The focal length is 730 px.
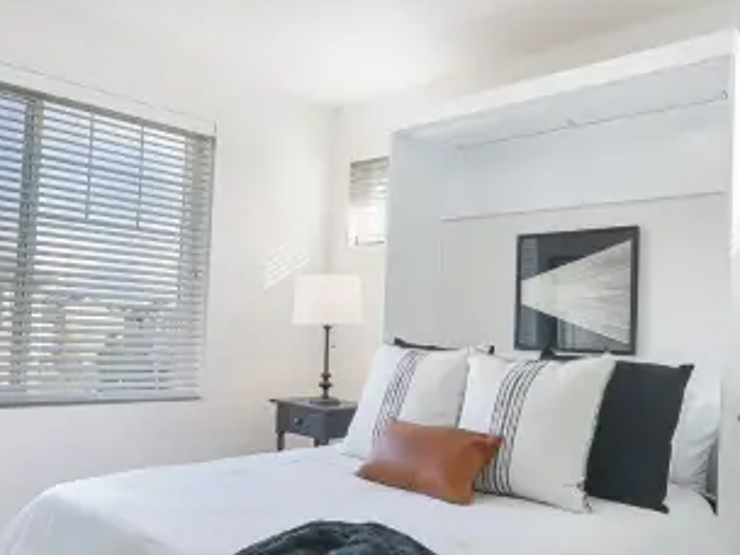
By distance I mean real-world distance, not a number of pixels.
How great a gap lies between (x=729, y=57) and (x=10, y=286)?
299cm

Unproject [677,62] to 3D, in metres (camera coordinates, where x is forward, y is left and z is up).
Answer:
(2.77, -1.07, 0.73)

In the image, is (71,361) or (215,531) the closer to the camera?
(215,531)

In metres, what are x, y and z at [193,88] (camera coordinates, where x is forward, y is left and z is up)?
(3.94, 0.94, 0.97)

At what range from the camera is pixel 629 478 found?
2273 mm

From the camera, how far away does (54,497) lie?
211cm

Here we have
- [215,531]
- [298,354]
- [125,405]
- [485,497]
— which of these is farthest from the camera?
[298,354]

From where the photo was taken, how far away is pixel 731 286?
2.59 metres

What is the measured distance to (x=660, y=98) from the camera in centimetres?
310

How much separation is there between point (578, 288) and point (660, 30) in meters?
1.10

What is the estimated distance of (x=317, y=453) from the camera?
284 cm

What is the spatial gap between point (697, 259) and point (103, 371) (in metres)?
2.72

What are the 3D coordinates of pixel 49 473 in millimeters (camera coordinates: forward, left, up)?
(3271, 1518, -928)

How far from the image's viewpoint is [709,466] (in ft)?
8.43

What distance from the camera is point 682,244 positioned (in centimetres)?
307

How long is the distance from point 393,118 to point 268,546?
3.23 m

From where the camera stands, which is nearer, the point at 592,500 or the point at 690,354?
the point at 592,500

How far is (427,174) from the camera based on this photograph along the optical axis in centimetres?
382

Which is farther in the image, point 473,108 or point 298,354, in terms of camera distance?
point 298,354

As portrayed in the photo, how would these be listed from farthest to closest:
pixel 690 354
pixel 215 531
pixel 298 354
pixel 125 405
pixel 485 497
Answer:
pixel 298 354
pixel 125 405
pixel 690 354
pixel 485 497
pixel 215 531

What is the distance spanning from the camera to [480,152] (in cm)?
384

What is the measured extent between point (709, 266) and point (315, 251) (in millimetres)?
2242

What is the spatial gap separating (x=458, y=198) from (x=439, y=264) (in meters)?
0.35
